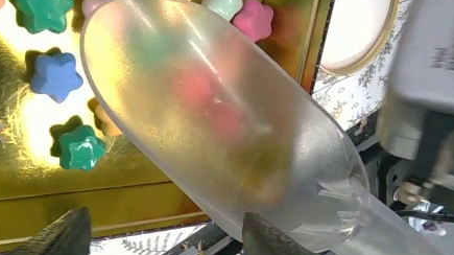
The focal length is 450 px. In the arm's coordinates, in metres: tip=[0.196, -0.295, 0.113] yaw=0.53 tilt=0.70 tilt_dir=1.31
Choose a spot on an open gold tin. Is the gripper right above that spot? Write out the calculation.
Open gold tin: at (40, 209)
Where the gripper would land: (75, 144)
Error right in the picture: about -0.017 m
Error up in the picture: about -0.037 m
Picture right, in the arm's axes = (cos(yaw), sin(yaw)) = (cos(0.53), sin(0.53)) = (0.863, 0.506)
Picture up, in the arm's axes = (-sin(yaw), cos(yaw)) = (-0.506, 0.863)
Move = error right * picture right + error up * picture up = -0.017 * (0.863, 0.506) + (-0.037) * (-0.506, 0.863) = (0.004, -0.041) m
New position = tip + move = (0.196, -0.295) + (0.004, -0.041) = (0.200, -0.336) m
Distance to move = sqrt(0.004^2 + (-0.041)^2) = 0.041 m
Lined up (within 0.02 m)? 0.041 >= 0.02, so no
